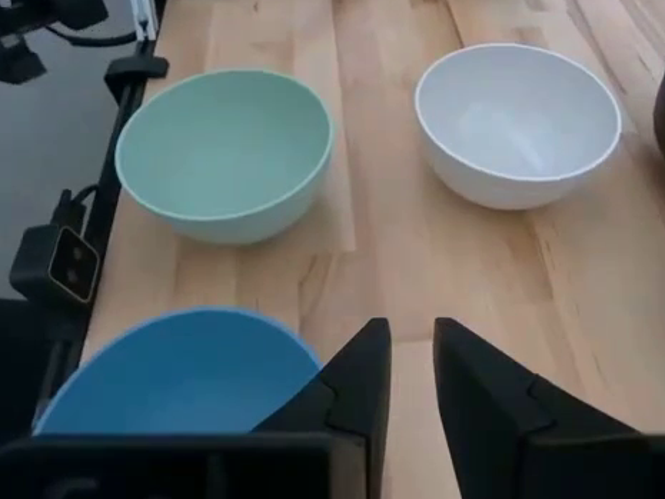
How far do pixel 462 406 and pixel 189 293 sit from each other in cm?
29.9

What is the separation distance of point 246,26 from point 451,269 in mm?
379

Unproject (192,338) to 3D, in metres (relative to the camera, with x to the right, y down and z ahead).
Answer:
(-0.078, 0.050, 0.267)

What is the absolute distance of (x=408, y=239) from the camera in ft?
1.183

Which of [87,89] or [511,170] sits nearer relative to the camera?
[511,170]

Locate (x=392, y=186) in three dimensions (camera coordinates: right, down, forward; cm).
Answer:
(5.2, -5.3, 39.2)

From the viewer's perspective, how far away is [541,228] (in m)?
0.357

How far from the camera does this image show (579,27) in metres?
0.504

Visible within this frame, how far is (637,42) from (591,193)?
24.4cm

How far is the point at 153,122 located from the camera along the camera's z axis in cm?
35.7

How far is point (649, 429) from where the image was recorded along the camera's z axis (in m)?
0.268

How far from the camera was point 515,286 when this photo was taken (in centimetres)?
33.1

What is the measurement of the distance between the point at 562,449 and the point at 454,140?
365 mm

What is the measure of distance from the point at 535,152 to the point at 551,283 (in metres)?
0.115

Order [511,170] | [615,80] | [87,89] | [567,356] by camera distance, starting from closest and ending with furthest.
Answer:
[567,356] → [511,170] → [615,80] → [87,89]

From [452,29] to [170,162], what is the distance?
34.7 cm

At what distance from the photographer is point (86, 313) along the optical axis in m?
0.343

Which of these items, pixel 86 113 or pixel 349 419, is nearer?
pixel 349 419

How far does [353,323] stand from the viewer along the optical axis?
32.6cm

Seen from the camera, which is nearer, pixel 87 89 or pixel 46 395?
pixel 46 395

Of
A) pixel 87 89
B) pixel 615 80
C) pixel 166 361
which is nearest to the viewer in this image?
pixel 166 361

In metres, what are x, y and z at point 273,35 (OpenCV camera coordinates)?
(-0.064, -0.238, 0.526)

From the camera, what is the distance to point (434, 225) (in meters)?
0.367
